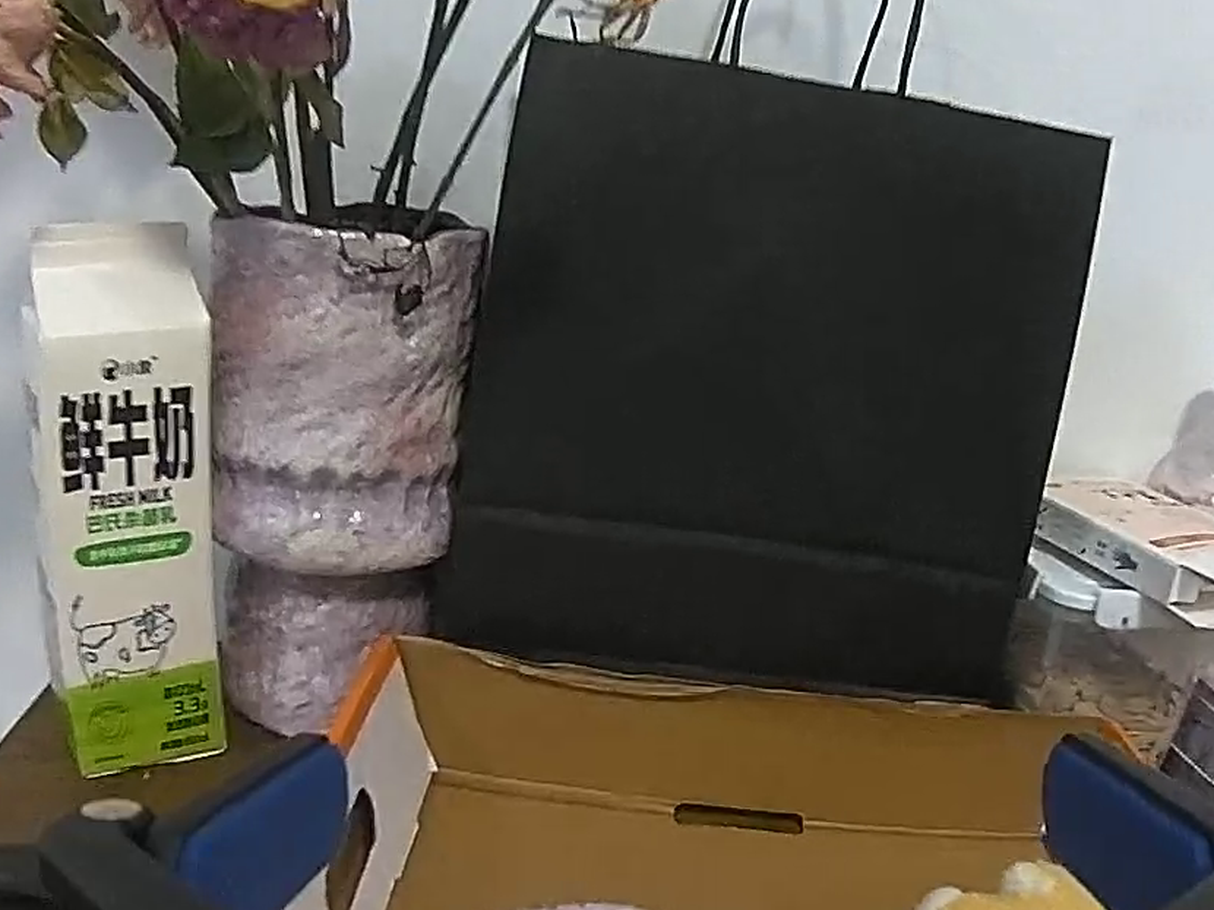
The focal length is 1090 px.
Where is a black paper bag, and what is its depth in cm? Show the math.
Position in the image: (780, 321)
Endpoints: (476, 334), (1052, 435)
Apparent size = √((1052 − 476)² + (435 − 334)²) = 585 px
Real size ≈ 24.7 cm
Distance = focal length × real size / apparent size = 1090 × 24.7 / 585 = 46.0 cm
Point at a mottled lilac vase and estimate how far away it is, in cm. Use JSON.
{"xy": [341, 335], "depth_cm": 41.3}
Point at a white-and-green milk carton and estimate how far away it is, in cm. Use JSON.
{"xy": [114, 328], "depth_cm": 37.3}
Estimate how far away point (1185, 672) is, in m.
0.512
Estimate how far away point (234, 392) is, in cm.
42.3
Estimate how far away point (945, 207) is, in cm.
43.2
